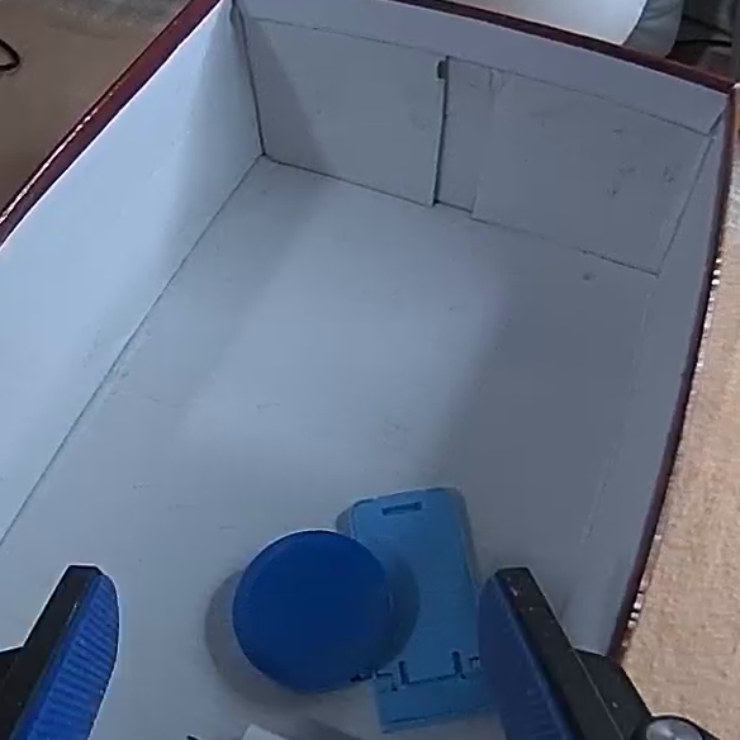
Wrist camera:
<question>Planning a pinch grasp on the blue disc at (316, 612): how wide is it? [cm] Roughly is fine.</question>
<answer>5 centimetres</answer>
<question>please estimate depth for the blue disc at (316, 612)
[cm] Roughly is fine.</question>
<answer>23 centimetres</answer>
